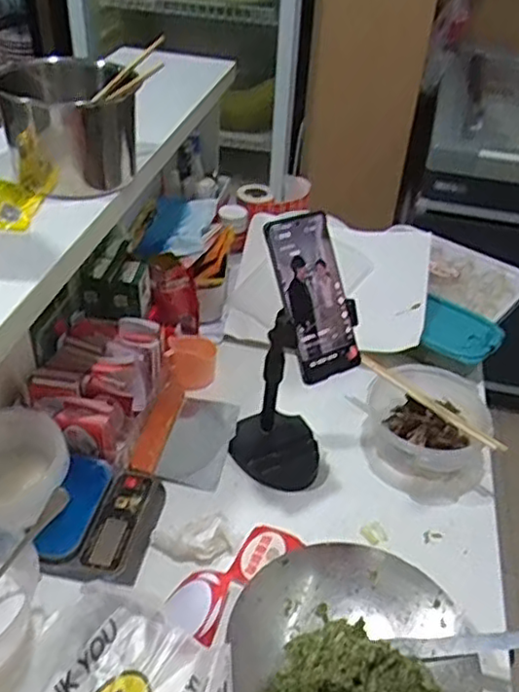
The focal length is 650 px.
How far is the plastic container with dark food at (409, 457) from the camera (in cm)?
82.4
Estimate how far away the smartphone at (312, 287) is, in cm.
64.6
